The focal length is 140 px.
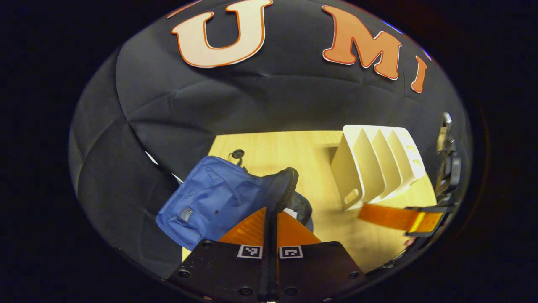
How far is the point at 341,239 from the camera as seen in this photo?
0.927 feet

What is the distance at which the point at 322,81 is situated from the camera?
37.1cm

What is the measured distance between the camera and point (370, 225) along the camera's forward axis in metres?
0.288

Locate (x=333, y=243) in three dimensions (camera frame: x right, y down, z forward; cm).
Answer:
(4.3, 6.7, 6.3)

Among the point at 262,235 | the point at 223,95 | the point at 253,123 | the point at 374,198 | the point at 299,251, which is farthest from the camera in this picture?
the point at 253,123

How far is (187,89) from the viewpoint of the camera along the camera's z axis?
14.72 inches

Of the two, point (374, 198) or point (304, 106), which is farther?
point (304, 106)

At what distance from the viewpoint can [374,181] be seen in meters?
0.305

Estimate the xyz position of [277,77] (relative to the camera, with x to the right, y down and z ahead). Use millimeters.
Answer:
(30, -289, 370)

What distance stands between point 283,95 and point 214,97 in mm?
253

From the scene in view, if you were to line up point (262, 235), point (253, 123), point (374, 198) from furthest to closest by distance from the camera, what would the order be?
1. point (253, 123)
2. point (374, 198)
3. point (262, 235)

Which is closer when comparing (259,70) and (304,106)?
(259,70)

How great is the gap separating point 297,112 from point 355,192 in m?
0.400

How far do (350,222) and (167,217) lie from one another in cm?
51.4

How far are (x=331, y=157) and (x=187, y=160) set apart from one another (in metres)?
0.743

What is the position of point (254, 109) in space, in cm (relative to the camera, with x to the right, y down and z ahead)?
(-5.2, -20.5, 50.2)

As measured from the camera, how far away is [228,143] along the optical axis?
0.619 metres

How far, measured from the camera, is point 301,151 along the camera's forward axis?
1.839ft

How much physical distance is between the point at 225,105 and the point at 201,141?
10.54 inches

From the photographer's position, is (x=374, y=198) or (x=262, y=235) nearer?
(x=262, y=235)

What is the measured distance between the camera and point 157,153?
1.858ft

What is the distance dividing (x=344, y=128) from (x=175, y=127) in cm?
69.4

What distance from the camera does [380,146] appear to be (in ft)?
1.132
